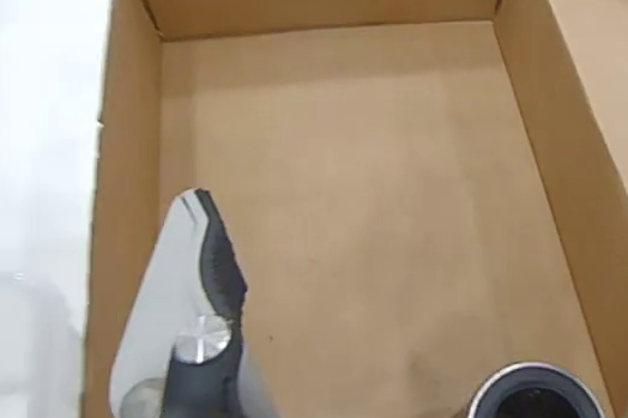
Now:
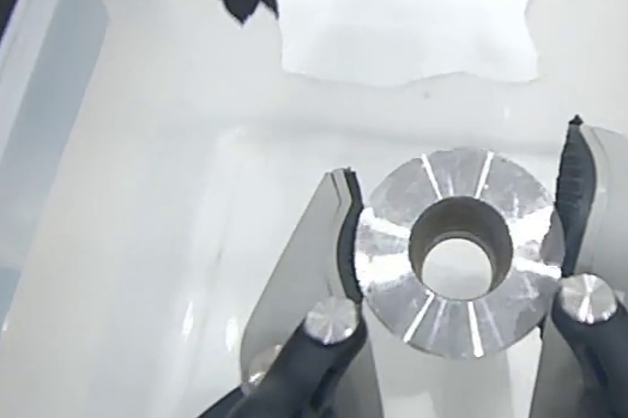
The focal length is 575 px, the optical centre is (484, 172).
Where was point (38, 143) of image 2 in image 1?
out of view
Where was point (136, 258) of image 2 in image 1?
out of view
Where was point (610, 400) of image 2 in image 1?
on the gripper
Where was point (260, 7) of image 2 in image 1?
out of view
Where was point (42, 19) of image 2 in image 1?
out of view
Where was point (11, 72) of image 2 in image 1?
out of view
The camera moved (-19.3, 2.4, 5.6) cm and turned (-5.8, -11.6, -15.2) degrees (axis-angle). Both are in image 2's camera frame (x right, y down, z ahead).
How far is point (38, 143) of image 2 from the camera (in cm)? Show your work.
In image 1: out of view, so can't triangulate
Estimated depth ≈ 12.5 cm
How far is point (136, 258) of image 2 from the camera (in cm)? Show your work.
In image 1: out of view, so can't triangulate
Estimated depth ≈ 19.7 cm
